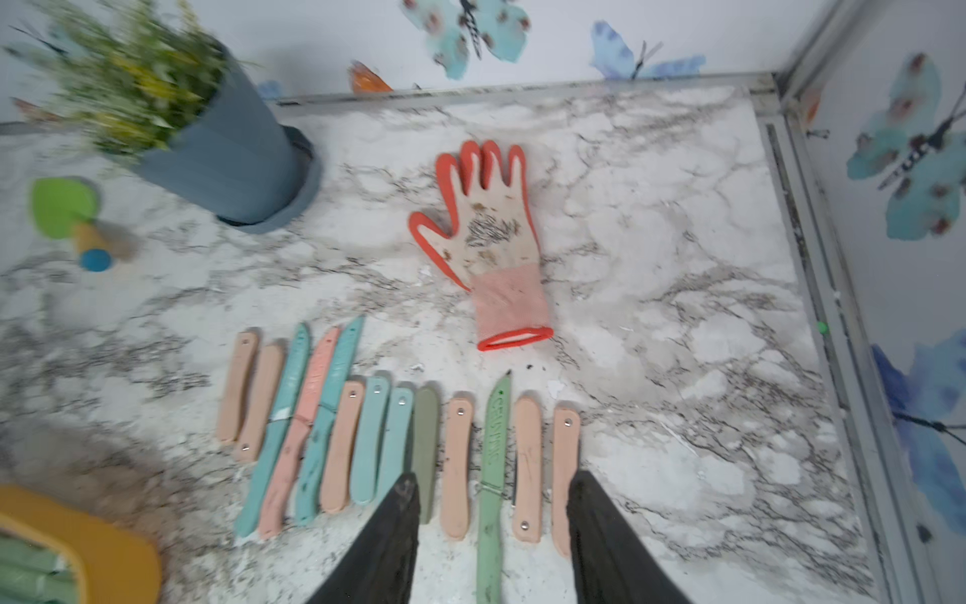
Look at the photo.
Relative to the gripper, how far over to the left or right is the green sheath seen at [498, 407]? Tell me briefly.
About 1.0 cm right.
i need the depth for the green sheath seen at [498, 407]
Tell me briefly.
The camera is 28.5 cm from the green sheath seen at [498, 407].
